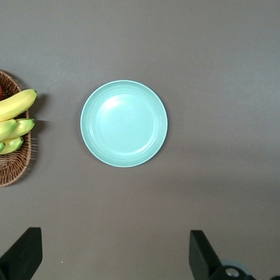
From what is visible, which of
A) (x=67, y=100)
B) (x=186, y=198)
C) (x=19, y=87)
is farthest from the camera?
(x=186, y=198)

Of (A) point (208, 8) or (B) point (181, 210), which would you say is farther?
(B) point (181, 210)

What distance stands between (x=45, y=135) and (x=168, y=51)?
0.347 m

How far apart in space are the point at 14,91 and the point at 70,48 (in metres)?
0.160

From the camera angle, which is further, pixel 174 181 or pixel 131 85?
pixel 174 181

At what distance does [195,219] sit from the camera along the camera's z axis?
2.084 ft

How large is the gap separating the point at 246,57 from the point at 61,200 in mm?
556

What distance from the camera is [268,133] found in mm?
613

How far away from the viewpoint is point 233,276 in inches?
3.96

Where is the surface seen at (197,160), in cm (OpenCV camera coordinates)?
(14.0, 4.9, 61.6)

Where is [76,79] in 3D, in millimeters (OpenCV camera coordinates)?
(-148, -141, 583)

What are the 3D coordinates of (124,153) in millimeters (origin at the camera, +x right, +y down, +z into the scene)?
(-38, 33, 602)

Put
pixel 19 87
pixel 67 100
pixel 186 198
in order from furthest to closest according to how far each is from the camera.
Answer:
1. pixel 186 198
2. pixel 67 100
3. pixel 19 87

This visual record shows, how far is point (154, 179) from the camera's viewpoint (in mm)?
619

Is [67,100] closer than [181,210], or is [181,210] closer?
[67,100]

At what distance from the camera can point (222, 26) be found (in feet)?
1.893

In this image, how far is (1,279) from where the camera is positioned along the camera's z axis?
94 mm

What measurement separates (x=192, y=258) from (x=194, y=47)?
0.527 meters

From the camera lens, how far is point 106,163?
61.0 cm

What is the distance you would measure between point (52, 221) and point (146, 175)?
10.53 inches

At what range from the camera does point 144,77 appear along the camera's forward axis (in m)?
0.587

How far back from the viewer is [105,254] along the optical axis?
641mm
